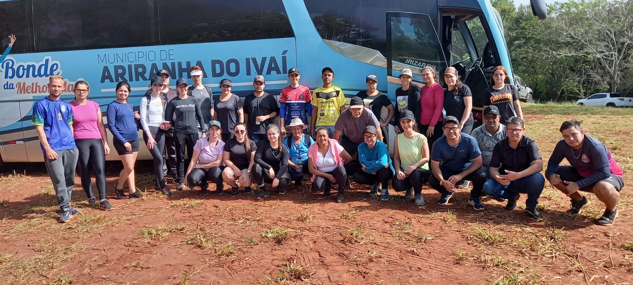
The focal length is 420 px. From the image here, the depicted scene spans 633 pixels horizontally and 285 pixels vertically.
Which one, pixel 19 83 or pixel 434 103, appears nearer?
pixel 434 103

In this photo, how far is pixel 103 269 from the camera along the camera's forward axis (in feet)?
12.0

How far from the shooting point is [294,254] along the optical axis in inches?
151

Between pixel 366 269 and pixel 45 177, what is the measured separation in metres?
6.71

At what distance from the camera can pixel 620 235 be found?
4105 mm

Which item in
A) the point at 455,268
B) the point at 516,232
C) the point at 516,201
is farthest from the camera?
the point at 516,201

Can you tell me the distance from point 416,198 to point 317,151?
1.39 meters

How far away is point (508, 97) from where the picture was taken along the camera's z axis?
18.2 feet

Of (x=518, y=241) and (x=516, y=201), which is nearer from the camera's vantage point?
(x=518, y=241)

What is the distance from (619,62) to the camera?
103 feet

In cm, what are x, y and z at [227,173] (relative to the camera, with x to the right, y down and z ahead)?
(-120, 42, 565)

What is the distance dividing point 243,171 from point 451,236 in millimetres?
2862

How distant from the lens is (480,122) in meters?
6.54

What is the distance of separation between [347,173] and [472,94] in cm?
256

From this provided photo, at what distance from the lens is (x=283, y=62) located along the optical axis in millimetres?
6379

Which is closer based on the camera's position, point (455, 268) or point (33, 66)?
point (455, 268)

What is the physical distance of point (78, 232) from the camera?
14.9 feet

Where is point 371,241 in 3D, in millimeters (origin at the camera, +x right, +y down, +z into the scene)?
(532, 958, 4066)

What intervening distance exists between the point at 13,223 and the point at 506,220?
571 cm

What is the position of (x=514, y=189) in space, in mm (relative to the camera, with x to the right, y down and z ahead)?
(2260, 539, 4781)

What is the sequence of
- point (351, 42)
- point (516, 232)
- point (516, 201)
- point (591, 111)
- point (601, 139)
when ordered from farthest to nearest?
point (591, 111)
point (601, 139)
point (351, 42)
point (516, 201)
point (516, 232)

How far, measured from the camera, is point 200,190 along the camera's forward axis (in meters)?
6.16

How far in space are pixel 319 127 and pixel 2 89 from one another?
5.54 m
